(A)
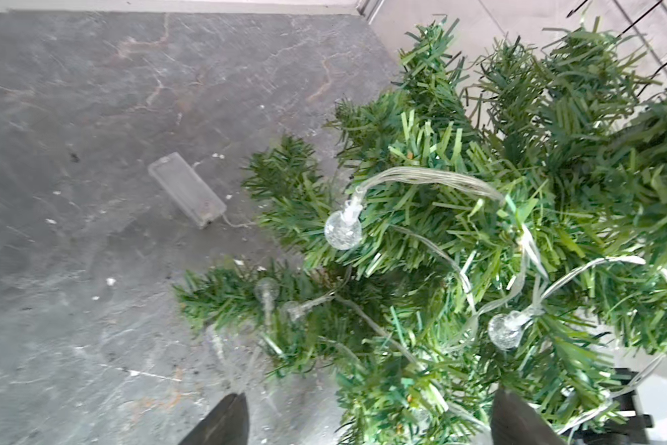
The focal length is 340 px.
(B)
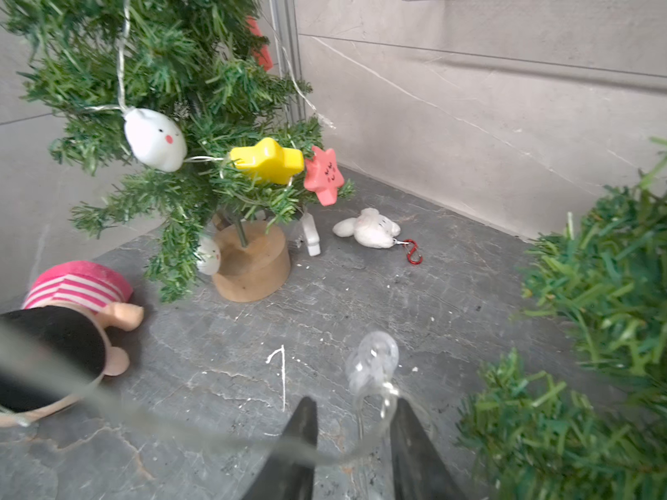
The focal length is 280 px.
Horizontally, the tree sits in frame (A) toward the right.
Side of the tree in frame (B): left.
